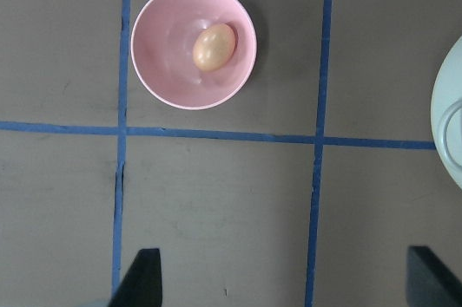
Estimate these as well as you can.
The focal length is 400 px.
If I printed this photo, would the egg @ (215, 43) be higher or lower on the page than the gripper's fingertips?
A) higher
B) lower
A) higher
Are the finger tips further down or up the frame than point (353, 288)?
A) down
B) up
B) up
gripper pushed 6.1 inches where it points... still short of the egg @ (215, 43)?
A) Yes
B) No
A) Yes
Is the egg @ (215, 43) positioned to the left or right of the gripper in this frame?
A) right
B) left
B) left
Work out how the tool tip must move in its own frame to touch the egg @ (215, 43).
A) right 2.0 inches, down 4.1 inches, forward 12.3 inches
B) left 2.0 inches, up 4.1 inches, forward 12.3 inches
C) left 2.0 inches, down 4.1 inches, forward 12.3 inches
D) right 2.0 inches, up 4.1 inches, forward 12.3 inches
B) left 2.0 inches, up 4.1 inches, forward 12.3 inches
